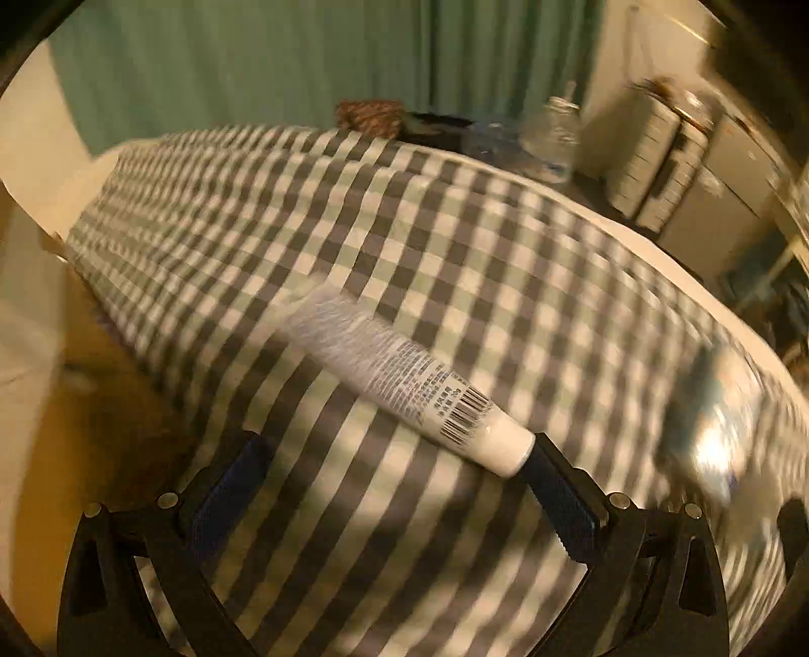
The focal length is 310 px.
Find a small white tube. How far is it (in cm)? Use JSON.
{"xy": [392, 370], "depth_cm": 10.5}
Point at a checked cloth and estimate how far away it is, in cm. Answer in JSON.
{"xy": [372, 544], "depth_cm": 8.8}
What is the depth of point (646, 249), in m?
0.126
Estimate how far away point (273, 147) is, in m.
0.158
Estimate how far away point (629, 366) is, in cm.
10.6
